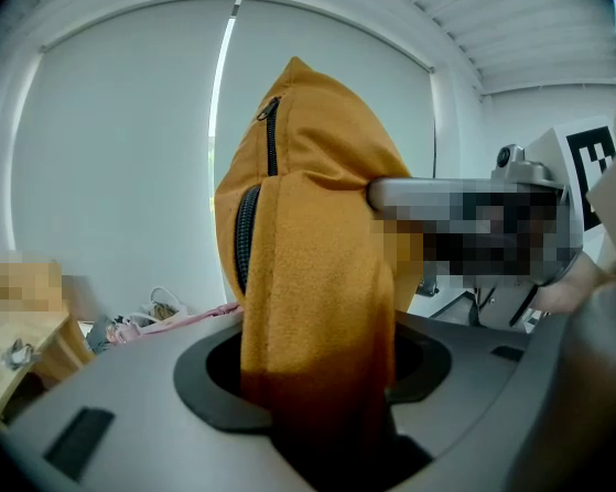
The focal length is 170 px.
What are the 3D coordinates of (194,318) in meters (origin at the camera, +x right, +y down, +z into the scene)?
(-0.371, 0.247, 0.473)

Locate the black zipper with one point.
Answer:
(248, 241)

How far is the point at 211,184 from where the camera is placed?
67.7 centimetres

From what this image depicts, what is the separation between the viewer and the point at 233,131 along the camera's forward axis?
62.5cm

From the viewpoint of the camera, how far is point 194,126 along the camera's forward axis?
0.555 metres

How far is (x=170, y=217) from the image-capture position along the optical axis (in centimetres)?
65.1

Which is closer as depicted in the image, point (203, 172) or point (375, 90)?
point (203, 172)

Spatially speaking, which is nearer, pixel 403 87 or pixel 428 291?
pixel 403 87

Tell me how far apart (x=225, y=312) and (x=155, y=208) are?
587 mm

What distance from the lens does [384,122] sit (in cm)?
87.8

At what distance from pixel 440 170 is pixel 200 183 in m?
1.850

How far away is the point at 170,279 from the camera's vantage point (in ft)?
2.416

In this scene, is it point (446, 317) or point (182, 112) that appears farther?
point (446, 317)

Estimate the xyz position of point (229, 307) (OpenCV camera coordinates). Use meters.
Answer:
(-0.278, 0.225, 0.554)

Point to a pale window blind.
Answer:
[122, 171]

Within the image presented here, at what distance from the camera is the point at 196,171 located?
633 mm

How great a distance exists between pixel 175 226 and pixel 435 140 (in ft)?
6.830

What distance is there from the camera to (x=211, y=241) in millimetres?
762

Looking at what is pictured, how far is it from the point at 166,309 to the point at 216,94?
3.849 feet
